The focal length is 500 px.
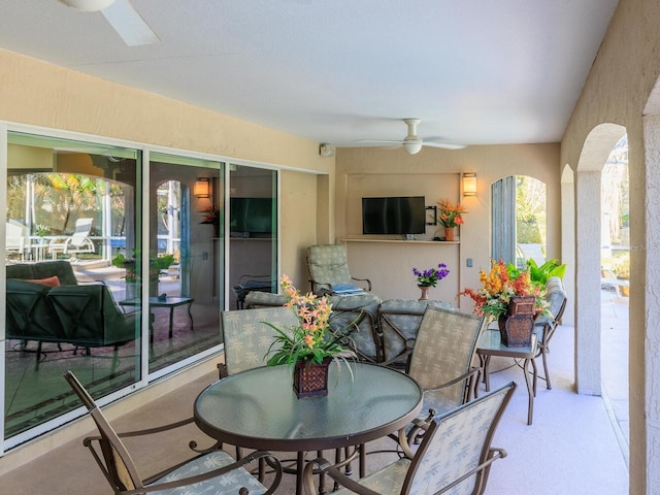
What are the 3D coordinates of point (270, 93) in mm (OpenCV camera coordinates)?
(-515, -1339, 4352)

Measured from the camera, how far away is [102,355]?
4.10 m

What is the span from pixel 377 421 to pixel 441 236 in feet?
19.3

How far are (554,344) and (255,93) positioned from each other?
4.52 meters

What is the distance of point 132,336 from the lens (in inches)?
170

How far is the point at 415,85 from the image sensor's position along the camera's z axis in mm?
4062

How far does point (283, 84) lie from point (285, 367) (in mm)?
2367

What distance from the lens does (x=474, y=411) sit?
161 centimetres

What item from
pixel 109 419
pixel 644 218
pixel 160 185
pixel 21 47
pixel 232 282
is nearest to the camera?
pixel 644 218

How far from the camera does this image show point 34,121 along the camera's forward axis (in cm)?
327

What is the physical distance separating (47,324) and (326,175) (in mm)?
4861

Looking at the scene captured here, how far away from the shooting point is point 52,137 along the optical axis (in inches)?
138

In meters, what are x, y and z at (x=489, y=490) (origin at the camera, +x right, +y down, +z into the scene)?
(0.89, 1.35, 2.79)

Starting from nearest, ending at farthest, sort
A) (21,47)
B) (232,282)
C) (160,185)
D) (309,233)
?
1. (21,47)
2. (160,185)
3. (232,282)
4. (309,233)

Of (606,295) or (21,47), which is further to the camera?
(606,295)

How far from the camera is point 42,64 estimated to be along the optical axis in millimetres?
3346

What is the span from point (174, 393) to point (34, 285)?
1.58 metres

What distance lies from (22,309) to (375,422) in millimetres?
2682

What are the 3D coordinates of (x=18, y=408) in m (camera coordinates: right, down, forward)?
(-2.10, 1.08, 3.37)

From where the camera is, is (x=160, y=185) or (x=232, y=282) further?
(x=232, y=282)

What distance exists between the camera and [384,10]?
257 cm

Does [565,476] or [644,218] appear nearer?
[644,218]

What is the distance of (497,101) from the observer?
4602mm
